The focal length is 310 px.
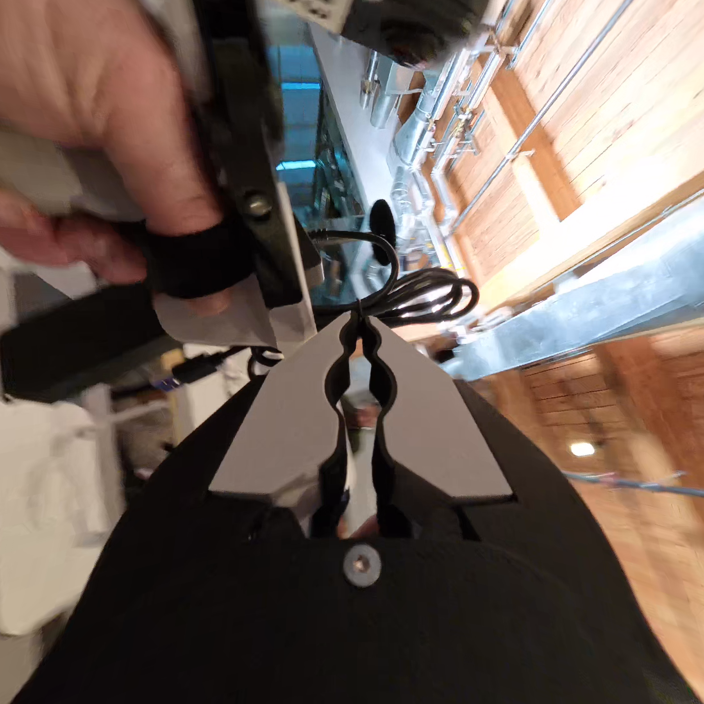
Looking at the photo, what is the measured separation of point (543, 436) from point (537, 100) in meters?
2.90

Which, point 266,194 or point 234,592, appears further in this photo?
point 266,194

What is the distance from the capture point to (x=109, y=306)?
161 mm

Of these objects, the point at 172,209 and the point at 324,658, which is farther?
the point at 172,209

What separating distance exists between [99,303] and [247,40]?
0.462ft

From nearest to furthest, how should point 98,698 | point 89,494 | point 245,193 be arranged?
point 98,698
point 245,193
point 89,494

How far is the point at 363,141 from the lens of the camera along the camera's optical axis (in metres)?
3.61

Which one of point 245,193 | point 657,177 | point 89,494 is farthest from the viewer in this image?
point 657,177

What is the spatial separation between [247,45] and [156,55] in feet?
0.07

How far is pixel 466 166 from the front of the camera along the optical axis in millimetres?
3320

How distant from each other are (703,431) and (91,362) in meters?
2.93

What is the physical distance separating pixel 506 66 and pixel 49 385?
362.2 centimetres

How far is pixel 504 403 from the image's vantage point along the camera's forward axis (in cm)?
309.4

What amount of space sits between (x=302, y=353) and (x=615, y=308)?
1.81m

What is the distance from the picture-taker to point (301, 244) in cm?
18.3

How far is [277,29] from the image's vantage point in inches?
157.21

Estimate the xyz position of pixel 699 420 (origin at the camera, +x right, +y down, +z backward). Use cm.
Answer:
(216.6, 42.8, -190.6)

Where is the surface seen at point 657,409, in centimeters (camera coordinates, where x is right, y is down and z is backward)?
(188.4, 35.5, -189.5)

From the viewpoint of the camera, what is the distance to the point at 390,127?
3723 mm

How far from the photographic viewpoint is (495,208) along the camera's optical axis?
3072 mm

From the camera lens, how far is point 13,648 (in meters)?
0.29

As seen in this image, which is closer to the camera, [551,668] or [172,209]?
[551,668]

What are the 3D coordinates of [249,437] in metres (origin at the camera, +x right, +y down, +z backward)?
(-0.025, 0.021, -0.077)
